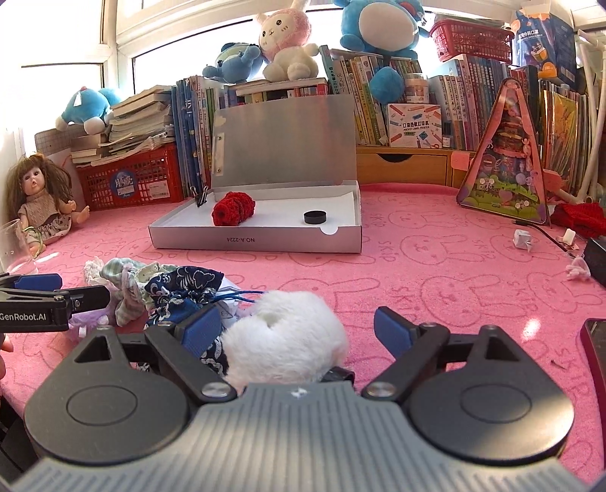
Question: how about the counter seen at [436, 273], is it farther than 100mm from the camera
Write 1 for yes and 0 for no.
Answer: 1

Question: Between the white fluffy ball seen at [288, 337] and the red knitted roll seen at [232, 208], which is nearer the lens?
Answer: white fluffy ball

Question: So how far away from us is the open box seen at [258, 240] in this picture? Give it in mm. Leave out the unit.
Answer: 343

Question: Is the navy pouch seen at [182, 290] less than 280mm from the camera? Write 1 for yes and 0 for no.
Answer: 1

Question: depth from camera for pixel [400, 17]
Give it in mm. Leave out the unit.
Answer: 474

Question: Taking 230mm as the threshold, is pixel [185, 259] beyond it from the camera? Write 1 for yes and 0 for no.
Answer: 1

